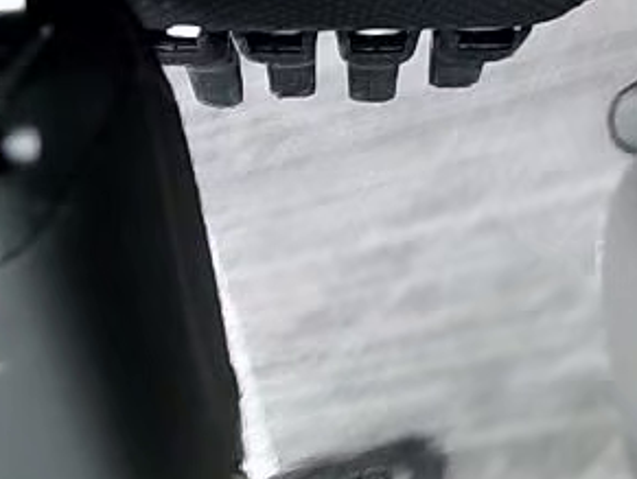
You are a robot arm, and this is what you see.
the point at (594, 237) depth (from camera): 58.8 cm
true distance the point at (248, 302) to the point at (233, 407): 56.8 cm
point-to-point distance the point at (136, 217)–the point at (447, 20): 5.5 cm
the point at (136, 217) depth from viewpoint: 6.7 cm
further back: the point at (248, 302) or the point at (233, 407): The point at (248, 302)
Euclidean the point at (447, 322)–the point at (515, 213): 11.9 cm
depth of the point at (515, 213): 59.6 cm
